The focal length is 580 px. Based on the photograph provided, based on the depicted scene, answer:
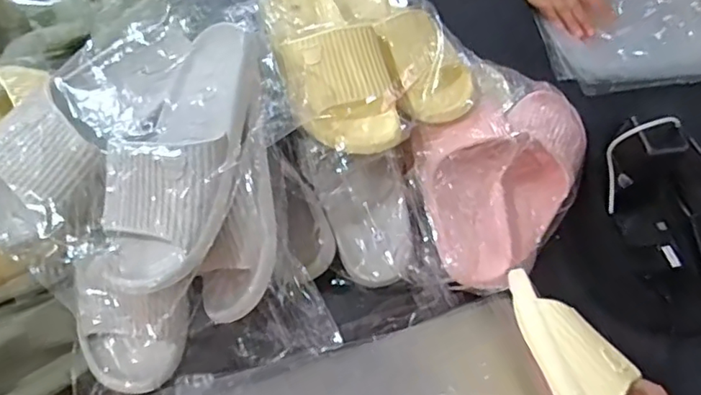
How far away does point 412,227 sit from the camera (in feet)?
2.165

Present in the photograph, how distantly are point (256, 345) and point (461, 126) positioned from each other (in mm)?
328

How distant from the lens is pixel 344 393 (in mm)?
583

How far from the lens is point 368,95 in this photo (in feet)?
2.002

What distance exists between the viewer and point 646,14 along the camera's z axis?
878 mm

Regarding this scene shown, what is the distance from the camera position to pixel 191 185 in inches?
20.03

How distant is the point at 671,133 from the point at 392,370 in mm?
388

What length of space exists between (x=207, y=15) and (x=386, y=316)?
1.262 feet

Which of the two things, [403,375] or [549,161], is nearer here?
[403,375]

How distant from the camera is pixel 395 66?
646 millimetres

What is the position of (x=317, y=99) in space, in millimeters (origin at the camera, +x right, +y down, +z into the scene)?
(-35, -102, 597)

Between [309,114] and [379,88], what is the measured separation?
0.274ft

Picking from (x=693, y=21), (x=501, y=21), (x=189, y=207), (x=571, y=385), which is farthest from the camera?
(x=501, y=21)

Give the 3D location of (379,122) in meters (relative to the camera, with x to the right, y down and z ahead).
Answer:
(0.031, -0.079, 0.610)

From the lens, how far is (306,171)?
0.663 m

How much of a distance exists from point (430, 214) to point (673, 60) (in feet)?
1.715

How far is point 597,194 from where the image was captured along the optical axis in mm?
699

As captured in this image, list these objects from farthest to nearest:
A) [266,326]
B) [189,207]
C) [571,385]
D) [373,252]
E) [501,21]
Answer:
[501,21] > [373,252] > [266,326] > [189,207] > [571,385]

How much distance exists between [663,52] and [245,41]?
655mm

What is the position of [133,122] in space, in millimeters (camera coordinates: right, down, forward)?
(-200, -69, 524)

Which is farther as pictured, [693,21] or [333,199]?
[693,21]

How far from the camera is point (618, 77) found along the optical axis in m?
0.840

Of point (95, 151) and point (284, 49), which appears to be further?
point (284, 49)
